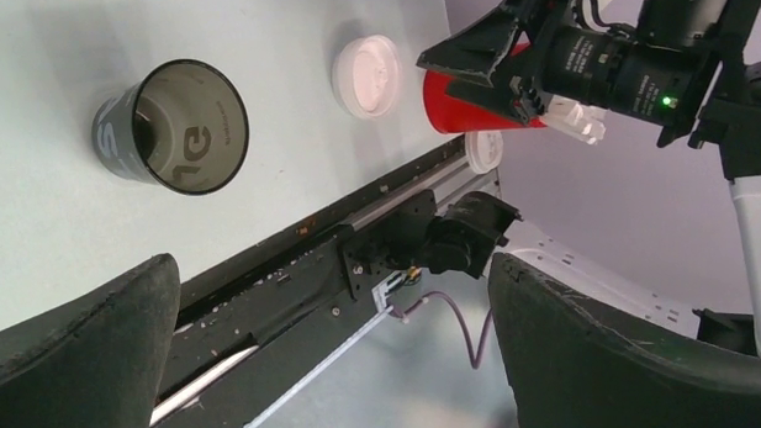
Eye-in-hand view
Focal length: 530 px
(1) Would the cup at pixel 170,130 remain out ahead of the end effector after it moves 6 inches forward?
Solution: yes
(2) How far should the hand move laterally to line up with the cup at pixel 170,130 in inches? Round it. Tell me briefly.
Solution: Looks like 5 inches left.
